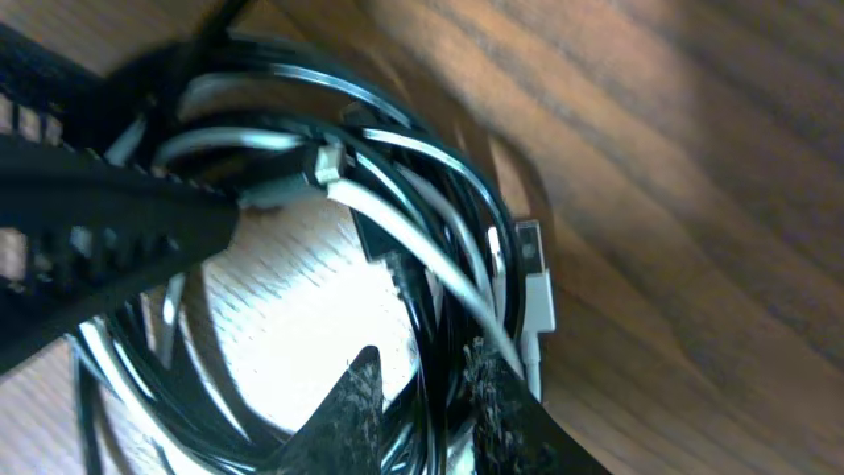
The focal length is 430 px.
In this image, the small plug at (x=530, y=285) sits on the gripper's right.
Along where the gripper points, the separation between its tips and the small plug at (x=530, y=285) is 19mm.
